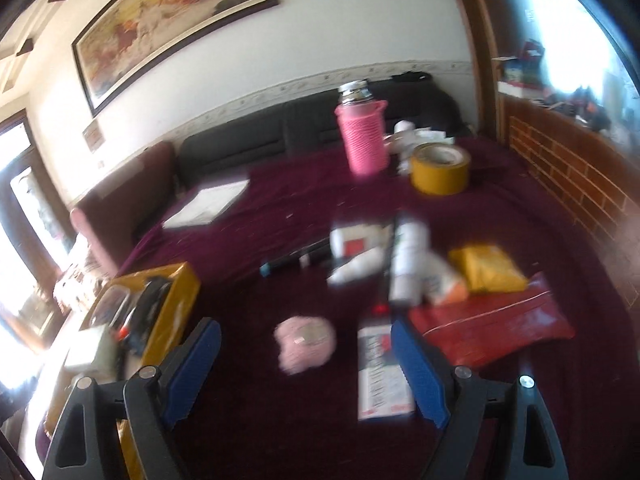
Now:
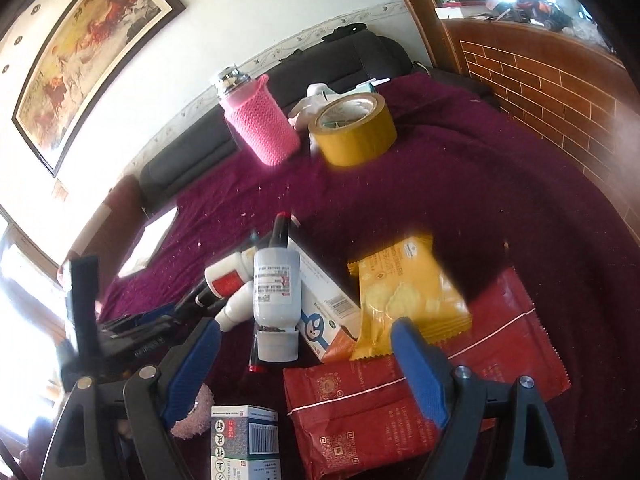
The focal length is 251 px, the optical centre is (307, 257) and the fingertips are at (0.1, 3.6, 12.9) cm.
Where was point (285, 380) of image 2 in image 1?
[416, 313]
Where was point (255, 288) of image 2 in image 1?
[400, 248]
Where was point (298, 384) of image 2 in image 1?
[429, 314]
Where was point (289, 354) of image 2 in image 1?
[418, 297]
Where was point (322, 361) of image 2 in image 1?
[439, 304]
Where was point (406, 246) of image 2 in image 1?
[493, 247]
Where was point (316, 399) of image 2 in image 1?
[446, 322]
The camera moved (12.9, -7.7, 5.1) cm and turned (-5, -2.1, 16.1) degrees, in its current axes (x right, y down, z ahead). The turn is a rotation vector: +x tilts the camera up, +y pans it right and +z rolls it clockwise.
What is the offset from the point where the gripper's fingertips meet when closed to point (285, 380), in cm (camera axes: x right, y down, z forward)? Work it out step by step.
Match in image 1: (416, 313)
Lens distortion: too large to triangulate
Depth by eye ~ 15.2 cm
Right of the camera ~ -1.5 cm
Down from the camera ~ 8.1 cm
From the fingertips = (right, down, depth) - fingertips = (-1.5, 8.1, 15.2) - (0.1, 3.6, 12.9) = (-1.6, 4.5, 2.3) cm
Between the fingers? no
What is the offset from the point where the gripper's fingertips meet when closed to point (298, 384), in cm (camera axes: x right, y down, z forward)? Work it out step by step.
Match in image 1: (429, 314)
Lens distortion: too large to triangulate
Depth by eye ~ 14.2 cm
Right of the camera ~ -0.6 cm
Down from the camera ~ 7.9 cm
From the fingertips = (right, down, depth) - fingertips = (-0.6, 7.9, 14.2) - (0.1, 3.6, 12.9) = (-0.7, 4.3, 1.3) cm
Between the fingers? no
